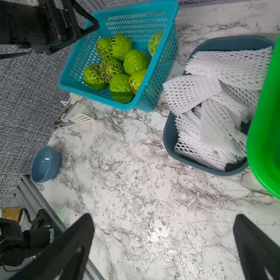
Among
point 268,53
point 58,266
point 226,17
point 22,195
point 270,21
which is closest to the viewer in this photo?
point 58,266

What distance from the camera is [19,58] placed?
0.629m

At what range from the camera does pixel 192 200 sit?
1.025 feet

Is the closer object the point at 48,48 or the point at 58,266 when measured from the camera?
the point at 58,266

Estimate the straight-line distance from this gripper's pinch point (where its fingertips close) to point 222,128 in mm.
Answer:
192

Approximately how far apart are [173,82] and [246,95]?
5.19 inches

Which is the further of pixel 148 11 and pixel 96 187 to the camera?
pixel 96 187

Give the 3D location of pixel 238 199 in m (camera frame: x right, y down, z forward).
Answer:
(0.182, 0.102, 0.265)

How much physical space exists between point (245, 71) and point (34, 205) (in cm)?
73.7

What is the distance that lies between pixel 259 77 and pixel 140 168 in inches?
12.18

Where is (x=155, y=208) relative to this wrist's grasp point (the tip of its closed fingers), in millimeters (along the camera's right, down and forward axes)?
(21, 94, 261)

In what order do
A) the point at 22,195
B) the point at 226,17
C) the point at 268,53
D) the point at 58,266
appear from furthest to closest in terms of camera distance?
the point at 22,195 > the point at 226,17 > the point at 268,53 > the point at 58,266

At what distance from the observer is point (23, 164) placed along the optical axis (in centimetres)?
74.2

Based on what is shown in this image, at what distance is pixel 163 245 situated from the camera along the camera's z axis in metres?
0.325

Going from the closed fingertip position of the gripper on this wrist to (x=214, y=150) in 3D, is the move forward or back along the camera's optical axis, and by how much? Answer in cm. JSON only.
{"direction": "forward", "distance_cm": 15.7}

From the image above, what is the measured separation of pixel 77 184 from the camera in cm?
52.9

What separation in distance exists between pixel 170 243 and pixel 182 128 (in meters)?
0.220

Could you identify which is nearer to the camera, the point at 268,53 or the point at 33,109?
the point at 268,53

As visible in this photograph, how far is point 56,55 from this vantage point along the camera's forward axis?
694mm

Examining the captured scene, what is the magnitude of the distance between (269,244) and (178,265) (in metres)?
0.300

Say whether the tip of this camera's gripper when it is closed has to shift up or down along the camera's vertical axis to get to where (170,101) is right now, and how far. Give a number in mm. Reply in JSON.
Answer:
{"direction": "up", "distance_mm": 121}

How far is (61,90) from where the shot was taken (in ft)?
2.464

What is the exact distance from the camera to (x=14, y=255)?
0.444 meters

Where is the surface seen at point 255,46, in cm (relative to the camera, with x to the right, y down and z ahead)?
(21.2, -16.0, 25.1)

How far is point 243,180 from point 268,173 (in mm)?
97

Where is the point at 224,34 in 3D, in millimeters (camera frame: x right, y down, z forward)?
(213, -249, 357)

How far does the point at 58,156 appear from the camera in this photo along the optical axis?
60.5 centimetres
